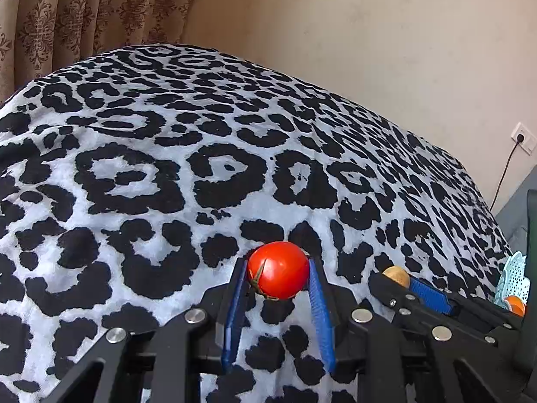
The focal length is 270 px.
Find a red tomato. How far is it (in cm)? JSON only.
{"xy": [277, 267], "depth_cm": 10.9}
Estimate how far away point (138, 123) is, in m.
0.225
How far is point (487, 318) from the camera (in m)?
0.127
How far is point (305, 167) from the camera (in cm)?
26.4
